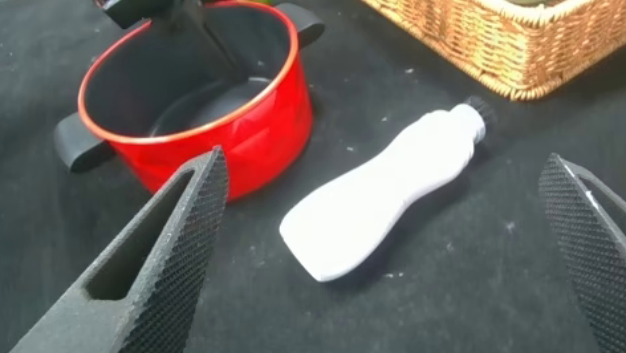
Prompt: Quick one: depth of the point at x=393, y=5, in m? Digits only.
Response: 0.380

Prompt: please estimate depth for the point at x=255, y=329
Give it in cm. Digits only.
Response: 23.5

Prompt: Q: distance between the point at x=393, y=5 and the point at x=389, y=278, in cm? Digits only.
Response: 25.4

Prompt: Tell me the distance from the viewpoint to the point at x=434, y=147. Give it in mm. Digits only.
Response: 247

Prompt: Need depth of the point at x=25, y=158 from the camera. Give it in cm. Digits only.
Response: 37.2

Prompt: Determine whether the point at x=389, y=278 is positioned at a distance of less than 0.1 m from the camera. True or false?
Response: False.

